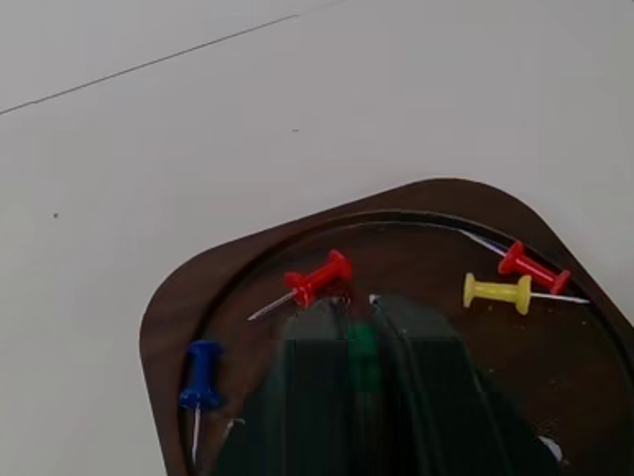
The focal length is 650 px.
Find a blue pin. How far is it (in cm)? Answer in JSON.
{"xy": [199, 396], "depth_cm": 16.8}
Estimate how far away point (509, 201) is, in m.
0.204
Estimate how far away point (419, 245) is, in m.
0.199
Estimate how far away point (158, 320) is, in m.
0.189
